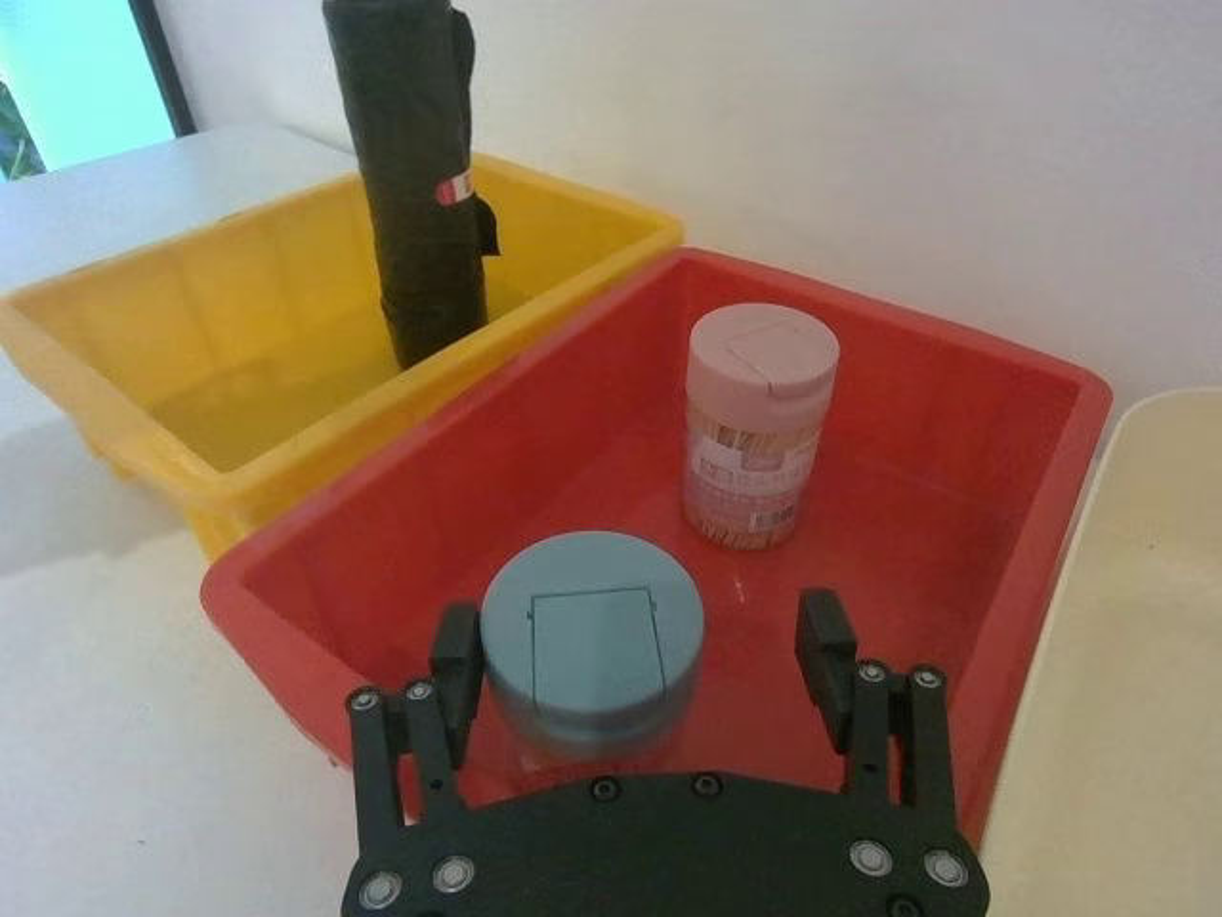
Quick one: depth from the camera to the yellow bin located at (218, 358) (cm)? ~36.4 centimetres.
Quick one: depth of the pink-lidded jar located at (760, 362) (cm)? ~24.0 centimetres.
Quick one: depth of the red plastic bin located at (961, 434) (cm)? ~29.0 centimetres.
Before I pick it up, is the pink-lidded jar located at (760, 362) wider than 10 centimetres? No.
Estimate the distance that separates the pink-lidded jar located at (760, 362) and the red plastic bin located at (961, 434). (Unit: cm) ~10.3 centimetres.
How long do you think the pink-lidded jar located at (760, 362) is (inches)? ~3.5 inches.
